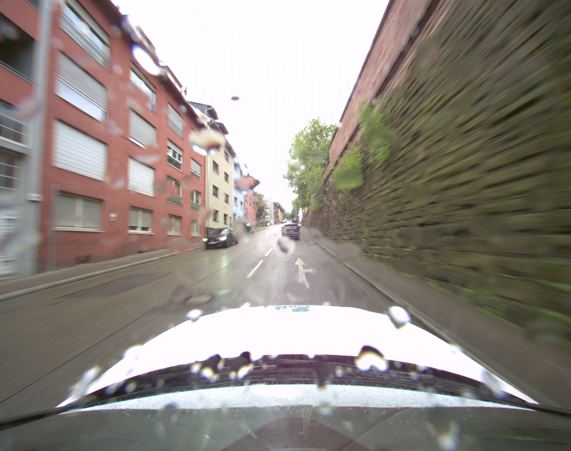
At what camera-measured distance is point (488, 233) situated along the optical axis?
353 centimetres

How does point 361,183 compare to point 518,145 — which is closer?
point 518,145

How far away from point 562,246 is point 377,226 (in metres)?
5.75

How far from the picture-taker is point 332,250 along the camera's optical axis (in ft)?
39.3

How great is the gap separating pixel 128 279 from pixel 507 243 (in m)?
9.00

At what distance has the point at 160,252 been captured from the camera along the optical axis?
12.8 m

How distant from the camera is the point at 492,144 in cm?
374

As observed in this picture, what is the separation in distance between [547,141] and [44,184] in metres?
13.2

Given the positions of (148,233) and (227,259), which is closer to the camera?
(227,259)

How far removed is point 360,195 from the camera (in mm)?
11153

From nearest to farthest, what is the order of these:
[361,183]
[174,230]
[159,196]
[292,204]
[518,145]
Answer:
[518,145] → [361,183] → [159,196] → [174,230] → [292,204]

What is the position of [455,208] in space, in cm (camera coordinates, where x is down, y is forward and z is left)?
(-33, 448, -348)

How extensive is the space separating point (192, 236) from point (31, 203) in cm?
1179

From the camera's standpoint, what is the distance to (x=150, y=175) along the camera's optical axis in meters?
13.7

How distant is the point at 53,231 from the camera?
777 cm

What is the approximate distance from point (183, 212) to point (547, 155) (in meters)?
18.9

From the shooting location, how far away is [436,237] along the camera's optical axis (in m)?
4.97

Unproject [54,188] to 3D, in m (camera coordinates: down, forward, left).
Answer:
(-1.30, 7.94, 8.74)

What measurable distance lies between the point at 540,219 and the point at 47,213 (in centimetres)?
1305

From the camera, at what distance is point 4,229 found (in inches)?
264

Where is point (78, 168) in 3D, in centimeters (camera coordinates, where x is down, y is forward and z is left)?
(-230, 899, 889)

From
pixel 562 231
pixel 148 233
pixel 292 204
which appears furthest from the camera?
pixel 292 204
